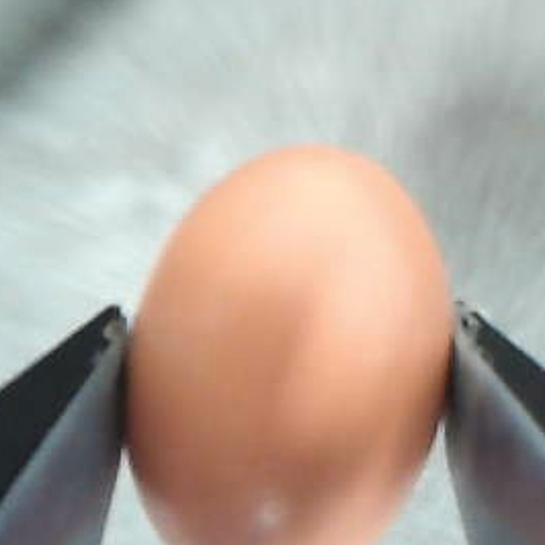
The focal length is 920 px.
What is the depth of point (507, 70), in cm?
20.1
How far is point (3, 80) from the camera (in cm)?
21.5
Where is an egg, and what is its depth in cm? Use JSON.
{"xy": [291, 337], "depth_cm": 10.7}
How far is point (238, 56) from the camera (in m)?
0.208
